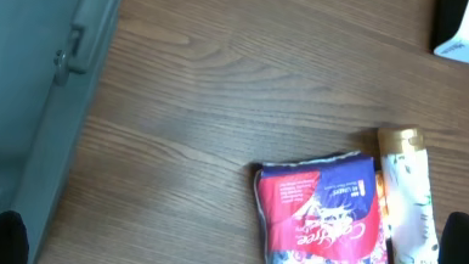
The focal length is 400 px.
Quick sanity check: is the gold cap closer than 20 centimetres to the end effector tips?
No
